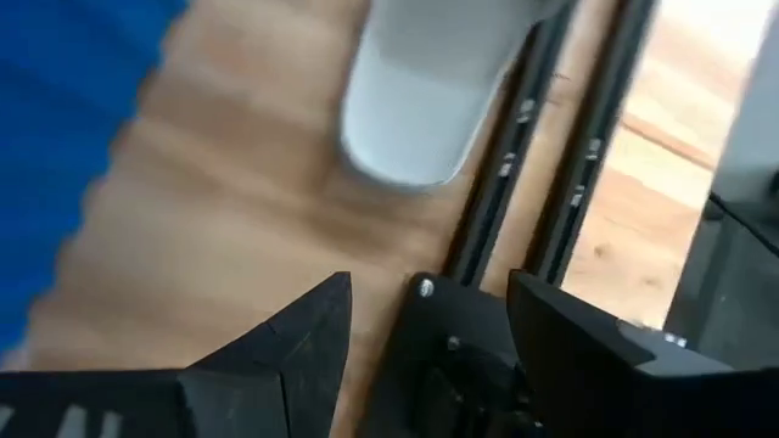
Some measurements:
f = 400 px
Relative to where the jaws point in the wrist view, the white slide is 4.1 cm up.
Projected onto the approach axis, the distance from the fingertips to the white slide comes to 14.6 cm.
